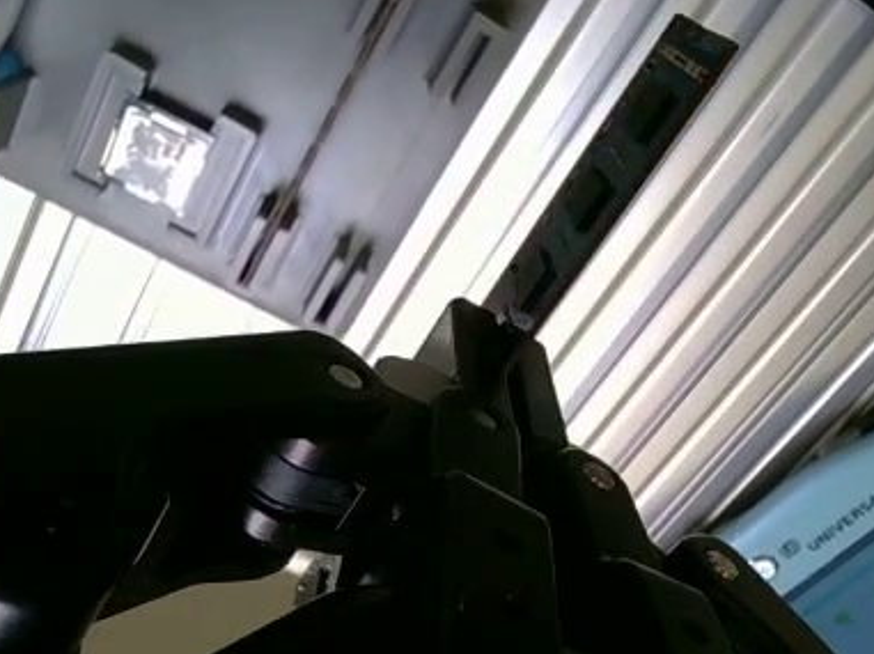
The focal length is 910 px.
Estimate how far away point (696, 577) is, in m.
0.114
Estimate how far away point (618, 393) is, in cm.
43.3
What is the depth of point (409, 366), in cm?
13.0
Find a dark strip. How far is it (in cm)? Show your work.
Position in the image: (615, 173)
Edge pixels: (517, 315), (706, 31)
Apparent size = sqrt((706 - 517)^2 + (315 - 31)^2) = 341 px
True size: about 5.3 cm
Distance = focal length * true size / apparent size = 910 * 5.3 / 341 = 14.1 cm
